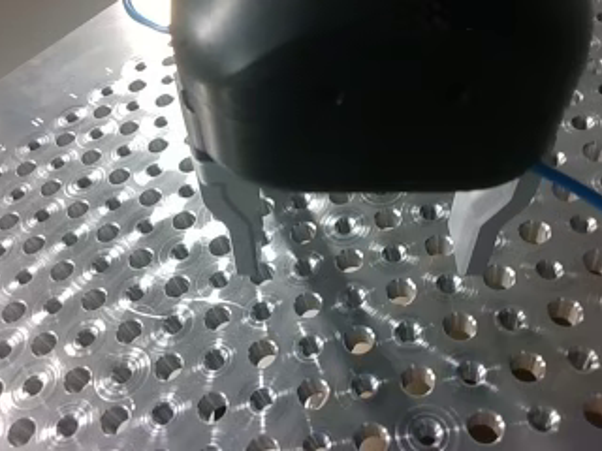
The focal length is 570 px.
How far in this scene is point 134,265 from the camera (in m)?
0.198

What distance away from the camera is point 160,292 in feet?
0.617

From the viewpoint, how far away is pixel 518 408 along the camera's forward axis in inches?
5.60

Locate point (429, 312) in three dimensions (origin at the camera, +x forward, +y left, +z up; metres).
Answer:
(0.164, -0.037, -0.025)

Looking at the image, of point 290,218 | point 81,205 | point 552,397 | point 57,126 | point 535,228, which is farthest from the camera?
point 57,126

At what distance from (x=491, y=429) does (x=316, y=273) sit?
6.8cm

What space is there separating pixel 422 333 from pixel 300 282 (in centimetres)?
4.1

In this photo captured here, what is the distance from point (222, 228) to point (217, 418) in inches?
2.65

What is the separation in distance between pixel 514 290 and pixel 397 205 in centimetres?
4.7

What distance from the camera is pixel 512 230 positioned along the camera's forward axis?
175 millimetres

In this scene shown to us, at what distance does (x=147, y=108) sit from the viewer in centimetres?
25.1

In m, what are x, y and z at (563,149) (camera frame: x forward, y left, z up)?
(0.191, -0.088, 0.026)

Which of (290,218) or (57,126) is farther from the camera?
(57,126)

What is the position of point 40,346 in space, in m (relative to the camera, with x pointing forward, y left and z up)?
(0.184, 0.083, -0.039)

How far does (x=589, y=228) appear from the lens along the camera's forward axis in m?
0.172

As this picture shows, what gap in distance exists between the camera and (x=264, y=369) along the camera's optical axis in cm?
16.3

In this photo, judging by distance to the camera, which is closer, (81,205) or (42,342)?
(42,342)

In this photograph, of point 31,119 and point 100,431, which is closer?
point 100,431

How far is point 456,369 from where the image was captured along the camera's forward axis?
0.498 feet

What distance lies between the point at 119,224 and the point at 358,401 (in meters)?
0.112

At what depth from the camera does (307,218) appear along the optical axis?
19.5cm

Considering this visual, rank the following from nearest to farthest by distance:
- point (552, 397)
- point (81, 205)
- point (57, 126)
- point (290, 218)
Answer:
point (552, 397) < point (290, 218) < point (81, 205) < point (57, 126)
